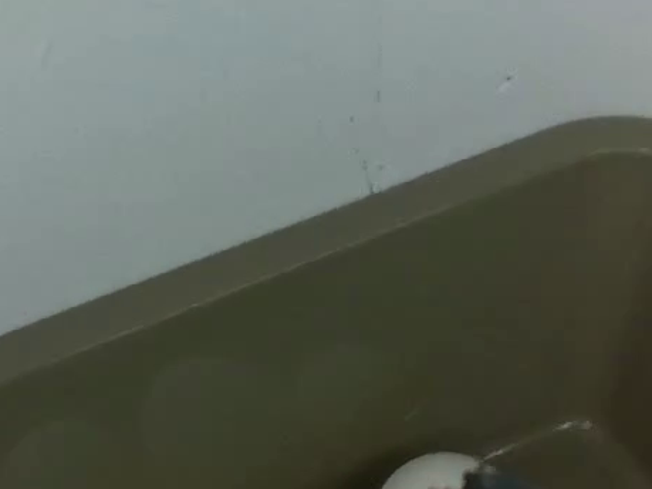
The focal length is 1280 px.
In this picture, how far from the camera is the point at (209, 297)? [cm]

The point at (209, 297) lies at roughly 30.4 cm from the camera.

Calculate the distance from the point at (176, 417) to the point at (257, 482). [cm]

The 3D distance between the point at (176, 417) and the point at (257, 482) comes to 3.8 cm.

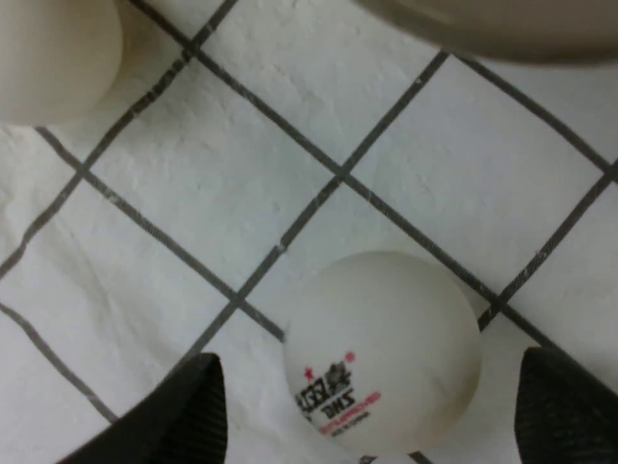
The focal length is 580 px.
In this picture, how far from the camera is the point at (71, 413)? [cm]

The point at (71, 413) lies at roughly 14.7 cm from the camera.

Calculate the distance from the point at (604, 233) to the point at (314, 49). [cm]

The 3D distance between the point at (604, 233) and the point at (314, 49) comes to 8.1 cm.

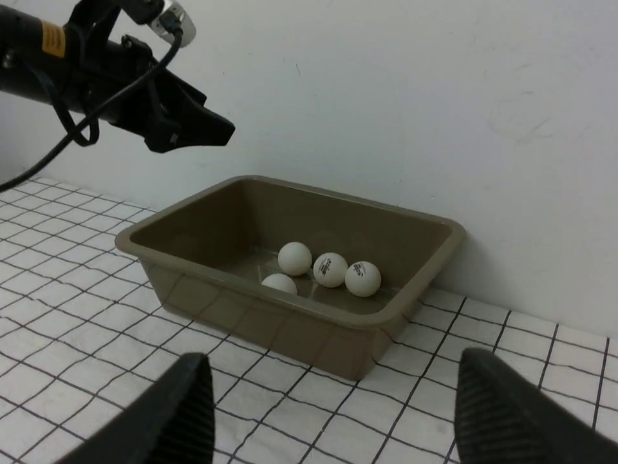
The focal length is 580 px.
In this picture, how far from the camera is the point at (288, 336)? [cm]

The point at (288, 336) lies at roughly 51.0 cm from the camera.

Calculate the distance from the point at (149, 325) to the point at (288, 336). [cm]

The 3D distance between the point at (149, 325) and the point at (288, 336) comes to 14.0 cm.

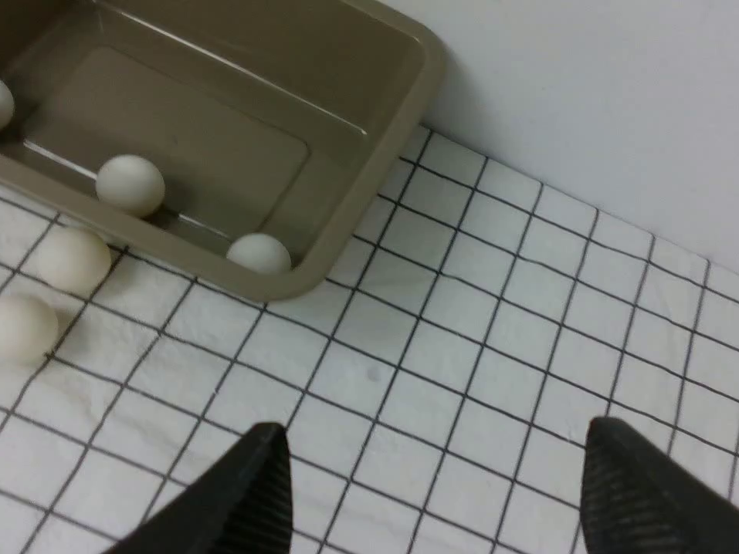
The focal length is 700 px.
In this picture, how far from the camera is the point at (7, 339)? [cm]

The point at (7, 339) lies at roughly 40.1 cm from the camera.

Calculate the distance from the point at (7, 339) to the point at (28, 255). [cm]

The 3D distance between the point at (7, 339) and the point at (28, 255) comes to 7.3 cm.

